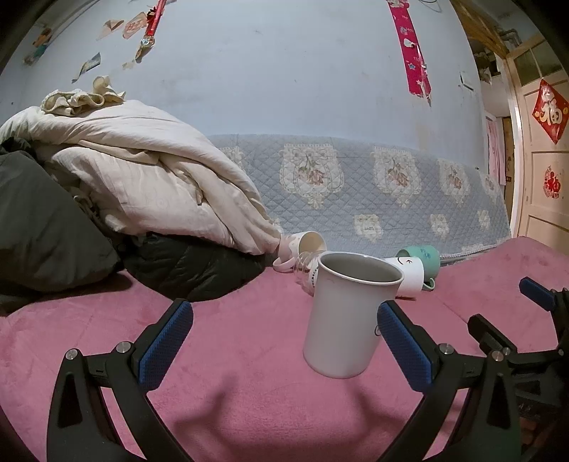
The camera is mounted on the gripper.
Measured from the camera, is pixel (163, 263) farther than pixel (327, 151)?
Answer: No
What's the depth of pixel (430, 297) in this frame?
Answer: 0.362 meters
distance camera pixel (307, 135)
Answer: 0.675 meters
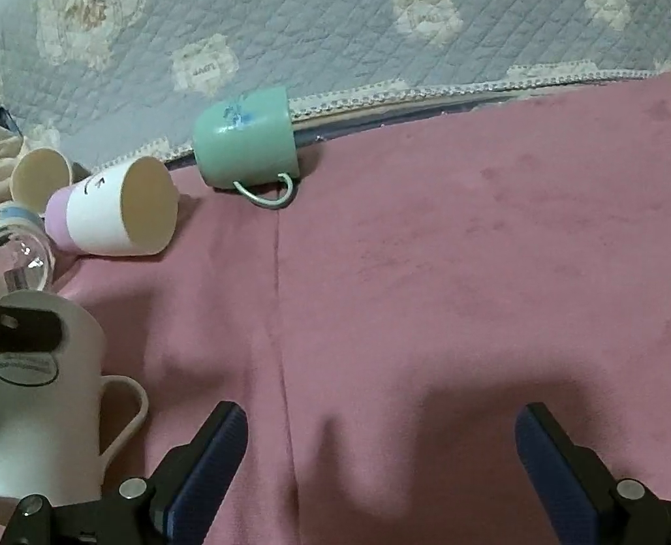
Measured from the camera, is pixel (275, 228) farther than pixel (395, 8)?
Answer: No
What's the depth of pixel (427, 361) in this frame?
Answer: 0.189 meters
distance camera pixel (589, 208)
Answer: 0.243 meters
